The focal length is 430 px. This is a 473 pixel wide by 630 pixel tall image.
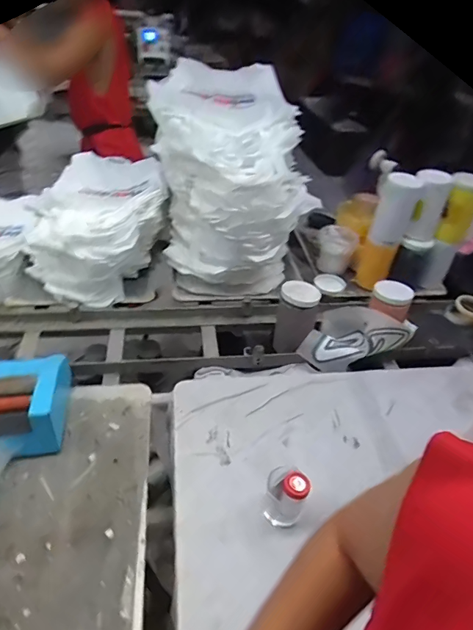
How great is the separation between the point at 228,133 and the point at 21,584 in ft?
3.41

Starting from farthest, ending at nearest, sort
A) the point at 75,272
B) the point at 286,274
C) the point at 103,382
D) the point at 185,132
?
the point at 286,274 → the point at 75,272 → the point at 185,132 → the point at 103,382

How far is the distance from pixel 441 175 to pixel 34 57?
1480mm

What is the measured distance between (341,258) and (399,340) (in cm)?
37.6

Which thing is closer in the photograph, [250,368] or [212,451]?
[212,451]

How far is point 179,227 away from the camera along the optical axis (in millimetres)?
1207

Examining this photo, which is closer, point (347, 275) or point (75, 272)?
point (75, 272)

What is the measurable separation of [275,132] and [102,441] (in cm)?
85.7

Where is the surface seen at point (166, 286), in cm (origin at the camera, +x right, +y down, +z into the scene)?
(-20.5, -8.3, 124.3)

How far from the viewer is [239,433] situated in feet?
2.87

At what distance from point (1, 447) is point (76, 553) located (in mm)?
231

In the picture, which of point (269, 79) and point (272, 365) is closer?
point (272, 365)

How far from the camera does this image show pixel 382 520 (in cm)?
38.3

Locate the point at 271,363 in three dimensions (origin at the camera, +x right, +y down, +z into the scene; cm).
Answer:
(8.5, 11.7, 104.0)

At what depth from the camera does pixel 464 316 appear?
48.92 inches

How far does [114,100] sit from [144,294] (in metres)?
0.97

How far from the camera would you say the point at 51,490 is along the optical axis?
2.503 ft

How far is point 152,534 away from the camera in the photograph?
4.266ft

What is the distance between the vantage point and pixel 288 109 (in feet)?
3.76

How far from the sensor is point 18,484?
0.77 m

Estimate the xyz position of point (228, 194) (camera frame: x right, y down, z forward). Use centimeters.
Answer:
(-2.0, -28.6, 101.4)

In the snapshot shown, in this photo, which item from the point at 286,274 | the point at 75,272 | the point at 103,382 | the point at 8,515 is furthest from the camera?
the point at 286,274

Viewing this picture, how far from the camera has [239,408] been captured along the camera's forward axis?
0.94 meters
